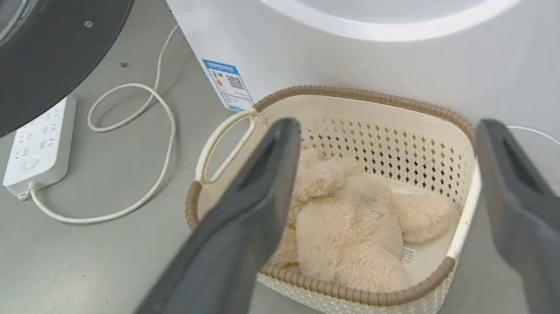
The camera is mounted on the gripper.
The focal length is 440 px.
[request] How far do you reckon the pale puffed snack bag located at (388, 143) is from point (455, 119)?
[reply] can't see any pale puffed snack bag
[request] is point (318, 82) more distant from the lens than point (9, 102)
[reply] yes
[request] Find a white power strip. Give the pixel, then the depth in centimetres.
[reply] (40, 146), 88.9 centimeters
